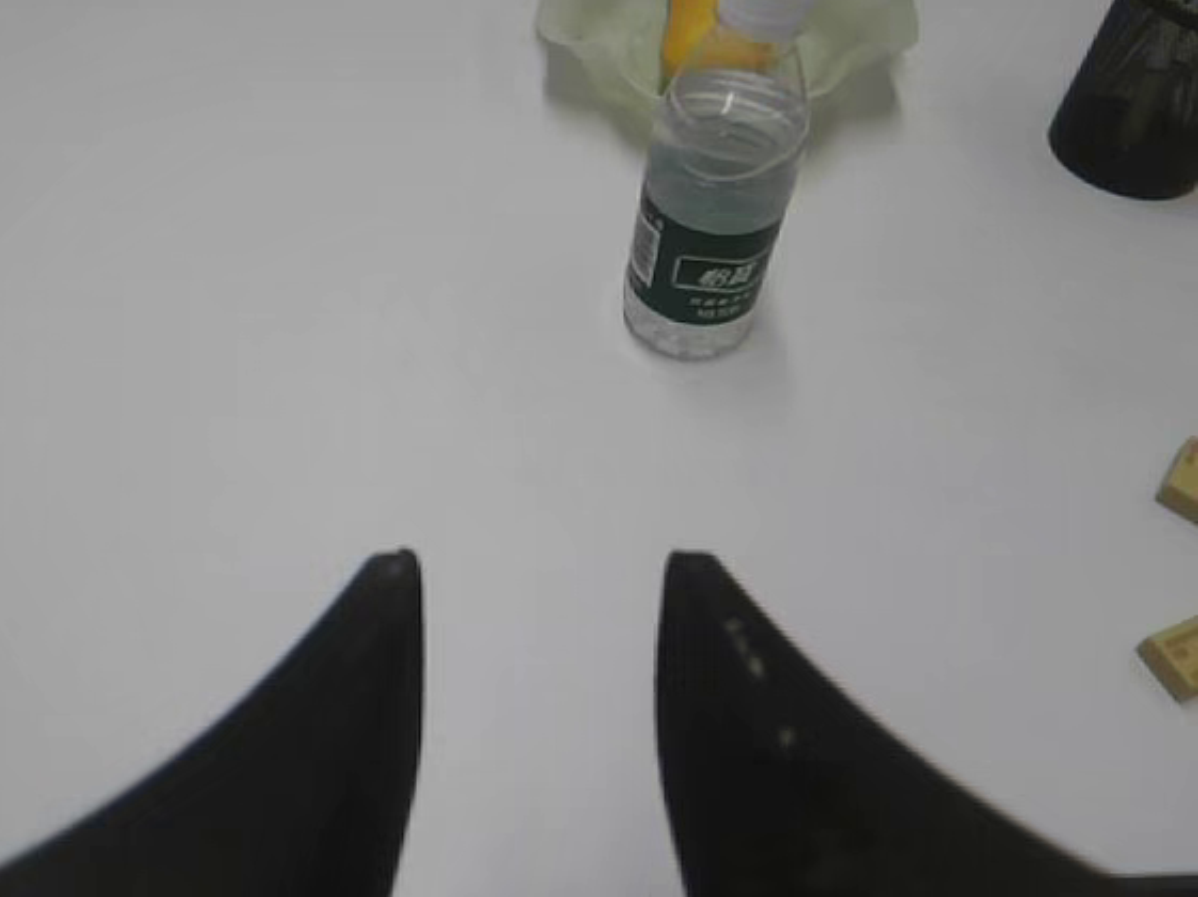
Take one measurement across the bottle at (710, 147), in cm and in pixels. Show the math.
Physical size ≈ 5.4 cm
Edges: (651, 133), (794, 168)
Size in pixels = sqrt((794 - 651)^2 + (168 - 133)^2) = 147 px
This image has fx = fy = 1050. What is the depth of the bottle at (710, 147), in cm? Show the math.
Distance from the camera = focal length * physical size / size in pixels = 1050 * 5.4 / 147 = 38.6 cm
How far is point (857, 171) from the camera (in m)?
0.546
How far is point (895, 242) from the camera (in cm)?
51.0
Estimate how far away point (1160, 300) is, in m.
0.488
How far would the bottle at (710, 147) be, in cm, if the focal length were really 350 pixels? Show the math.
Distance from the camera = focal length * physical size / size in pixels = 350 * 5.4 / 147 = 12.9 cm
